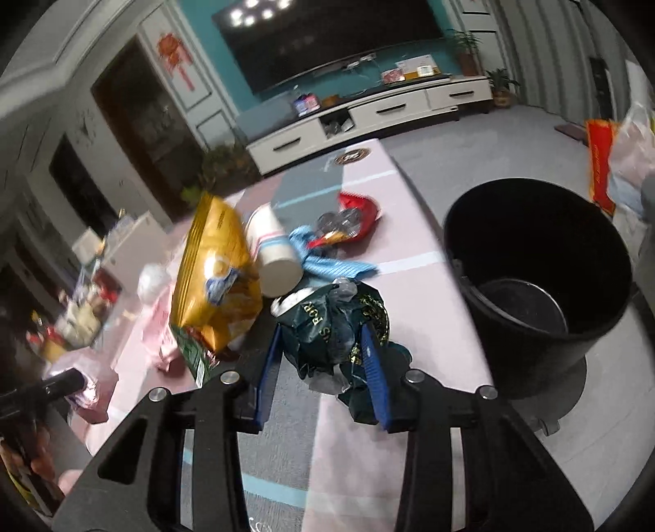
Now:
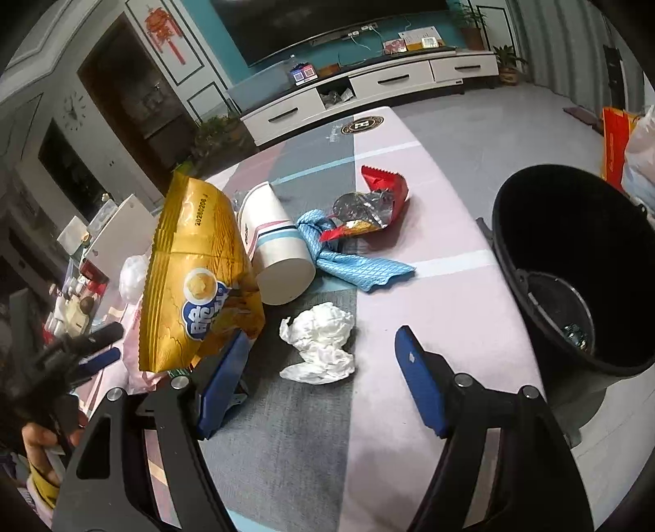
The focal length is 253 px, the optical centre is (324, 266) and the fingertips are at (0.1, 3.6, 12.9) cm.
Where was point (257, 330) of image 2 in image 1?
[255, 313]
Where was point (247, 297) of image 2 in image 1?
[250, 283]
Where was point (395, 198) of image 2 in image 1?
[365, 214]
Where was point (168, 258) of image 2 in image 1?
[196, 251]
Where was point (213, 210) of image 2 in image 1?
[229, 221]
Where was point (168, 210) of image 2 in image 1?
[199, 217]
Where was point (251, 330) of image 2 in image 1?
[251, 313]
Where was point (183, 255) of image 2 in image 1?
[207, 249]
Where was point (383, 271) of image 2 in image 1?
[352, 269]
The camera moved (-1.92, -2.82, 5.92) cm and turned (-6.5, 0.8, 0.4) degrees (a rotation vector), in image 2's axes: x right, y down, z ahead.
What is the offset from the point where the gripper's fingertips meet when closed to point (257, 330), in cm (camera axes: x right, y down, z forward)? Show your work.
Same point in image 1: (255, 313)
Lens distortion: small
Without the rotation = (255, 313) rotated by (6.5, -0.8, -0.4) degrees = (252, 284)
Disparity in y = 284 − 330 = -46 px
Pixels from centre = 284 − 266 = 18 px
Depth = (focal length × move down − pixels from centre × move ahead) ÷ disparity = (253 × (-2.82) − 18 × 5.92) ÷ (-46) = (-713.46 − 106.56) ÷ (-46) = -820.02 ÷ (-46) = 17.8 cm
Right of the camera ≈ -5.0 cm
Down from the camera ≈ 4.7 cm
From the fingertips = (right, down, depth) − fingertips = (-5.0, 4.7, 17.8) − (0.1, 3.6, 12.9) = (-5.1, 1.1, 4.9) cm
Would closing now pinch that exact spot? no
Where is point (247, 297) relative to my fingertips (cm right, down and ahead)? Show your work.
Same point in image 1: (250, 283)
Lens distortion: small
Without the rotation = (250, 283) rotated by (6.5, -0.8, -0.4) degrees = (246, 255)
Disparity in y = 255 − 297 = -42 px
Pixels from centre = 255 − 266 = -11 px
Depth = (focal length × move down − pixels from centre × move ahead) ÷ disparity = (253 × (-2.82) − (-11) × 5.92) ÷ (-42) = (-713.46 − (-65.12)) ÷ (-42) = -648.34 ÷ (-42) = 15.4 cm
Right of the camera ≈ -4.9 cm
Down from the camera ≈ 2.0 cm
From the fingertips = (right, down, depth) − fingertips = (-4.9, 2.0, 15.4) − (0.1, 3.6, 12.9) = (-5.0, -1.6, 2.5) cm
Would closing now pinch that exact spot? no
